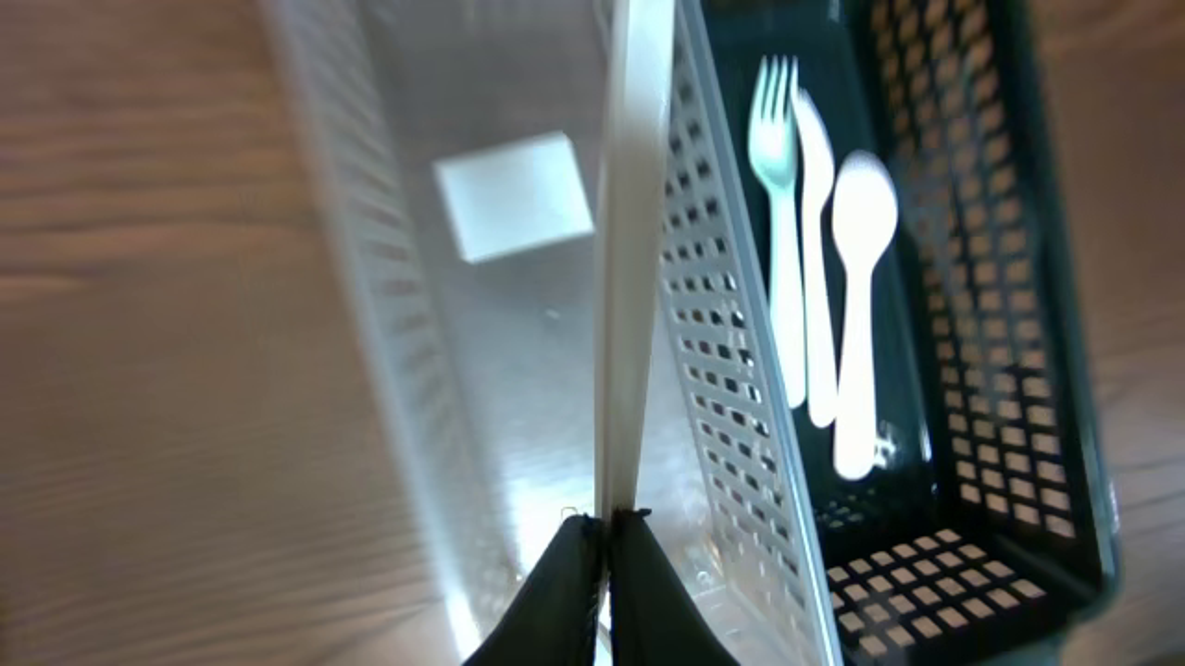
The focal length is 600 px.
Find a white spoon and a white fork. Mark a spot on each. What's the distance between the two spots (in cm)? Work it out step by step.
White spoon: pixel (861, 211), depth: about 28.9 cm
White fork: pixel (771, 113), depth: about 28.1 cm
Gap across the image: about 6.4 cm
Depth gap = 28.9 - 28.1 = 0.8 cm
Distance = sqrt(gap across the image^2 + depth gap^2) = sqrt(6.4^2 + 0.8^2) = 6.4 cm
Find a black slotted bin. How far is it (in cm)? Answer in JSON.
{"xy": [969, 546], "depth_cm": 28.3}
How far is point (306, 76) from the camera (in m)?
0.26
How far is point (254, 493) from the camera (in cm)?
26.5
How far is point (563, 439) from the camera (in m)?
0.28
